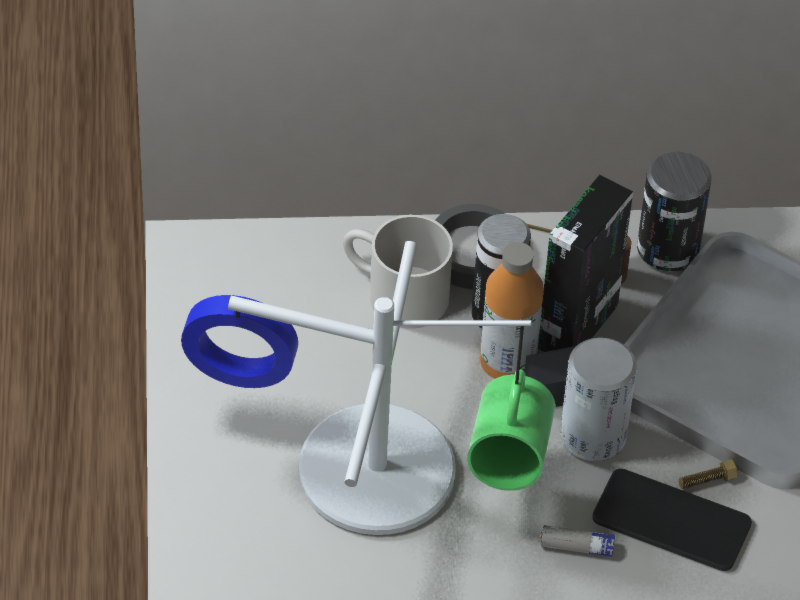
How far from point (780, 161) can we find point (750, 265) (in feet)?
1.447

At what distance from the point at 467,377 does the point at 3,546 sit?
97.4 centimetres

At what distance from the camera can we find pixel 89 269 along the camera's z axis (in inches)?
168.55

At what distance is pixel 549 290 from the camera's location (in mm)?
3182

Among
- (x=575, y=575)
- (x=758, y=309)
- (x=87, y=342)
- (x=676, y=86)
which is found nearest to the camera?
(x=575, y=575)

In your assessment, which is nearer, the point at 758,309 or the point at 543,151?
the point at 758,309

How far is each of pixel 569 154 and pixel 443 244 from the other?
49.6cm

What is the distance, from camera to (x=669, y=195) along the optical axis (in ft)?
10.624

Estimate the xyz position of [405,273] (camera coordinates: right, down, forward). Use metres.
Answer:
(0.005, -0.026, 3.086)

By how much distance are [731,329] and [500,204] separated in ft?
1.859

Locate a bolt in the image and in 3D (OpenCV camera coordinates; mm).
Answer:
(710, 475), at (306, 173, 3150)

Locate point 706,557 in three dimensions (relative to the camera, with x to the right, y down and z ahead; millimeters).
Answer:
(297, 249, 3094)

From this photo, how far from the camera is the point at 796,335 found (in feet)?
10.756

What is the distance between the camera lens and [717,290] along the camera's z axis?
3.313 metres

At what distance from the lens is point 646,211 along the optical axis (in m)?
3.281

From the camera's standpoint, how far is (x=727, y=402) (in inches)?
126.81

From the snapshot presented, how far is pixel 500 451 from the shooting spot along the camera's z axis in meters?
3.083

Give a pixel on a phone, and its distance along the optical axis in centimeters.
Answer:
[672,519], 312.1 centimeters

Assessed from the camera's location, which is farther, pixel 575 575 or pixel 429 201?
pixel 429 201
